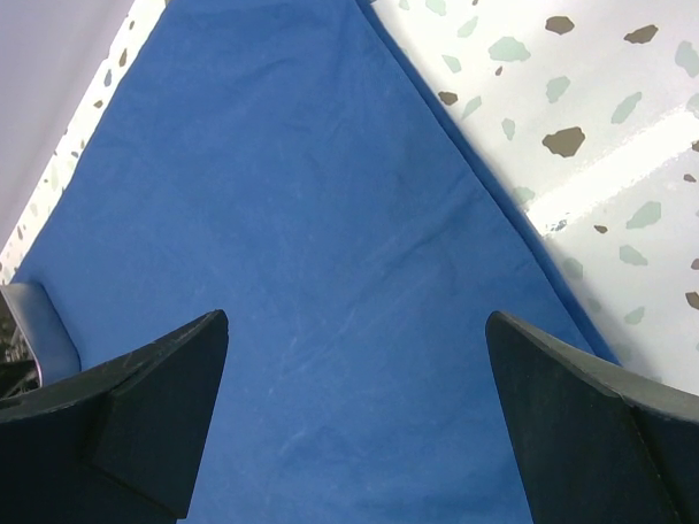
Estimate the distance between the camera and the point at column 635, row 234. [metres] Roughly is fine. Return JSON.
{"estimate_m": 0.21}

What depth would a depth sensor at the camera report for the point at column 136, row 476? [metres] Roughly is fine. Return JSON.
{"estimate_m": 0.09}

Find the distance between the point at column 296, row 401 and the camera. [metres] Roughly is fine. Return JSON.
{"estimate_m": 0.34}

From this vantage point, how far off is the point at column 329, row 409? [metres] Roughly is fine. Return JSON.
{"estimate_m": 0.32}

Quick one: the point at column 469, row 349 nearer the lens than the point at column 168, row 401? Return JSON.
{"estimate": false}

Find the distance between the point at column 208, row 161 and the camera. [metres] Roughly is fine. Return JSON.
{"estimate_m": 0.37}

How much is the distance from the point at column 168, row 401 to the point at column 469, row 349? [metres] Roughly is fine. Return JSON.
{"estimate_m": 0.19}

